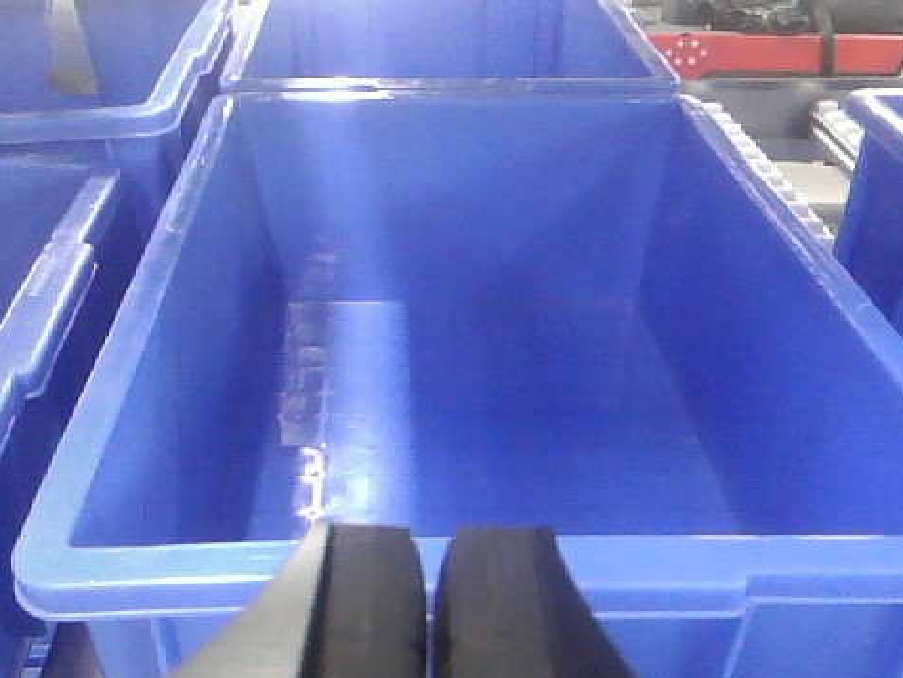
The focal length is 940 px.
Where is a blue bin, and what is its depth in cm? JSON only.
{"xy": [432, 312], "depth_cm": 75.1}
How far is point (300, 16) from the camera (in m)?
1.046
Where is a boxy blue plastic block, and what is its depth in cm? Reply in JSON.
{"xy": [384, 20], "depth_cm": 107.5}
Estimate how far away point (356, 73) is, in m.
1.098
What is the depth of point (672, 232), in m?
0.677
